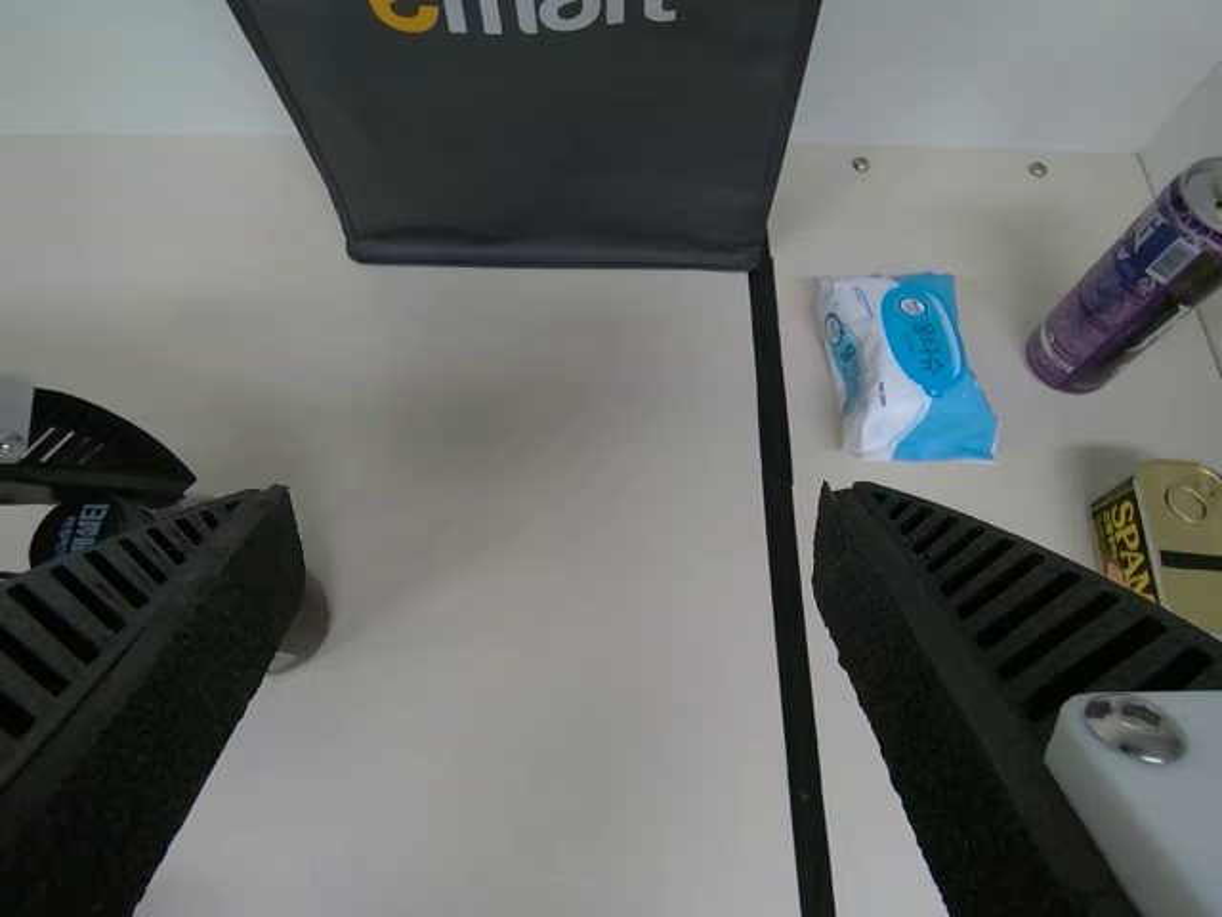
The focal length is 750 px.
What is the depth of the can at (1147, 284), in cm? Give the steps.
Physical size ≈ 5.3 cm
Edges: (1110, 250), (1182, 316)
Size in pixels = √((1182 - 1110)² + (316 - 250)²) = 98 px
Depth = focal length × physical size / size in pixels = 750 × 5.3 / 98 = 40.6 cm
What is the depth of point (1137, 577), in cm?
41.8
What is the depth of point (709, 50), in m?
0.39
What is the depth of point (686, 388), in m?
0.50
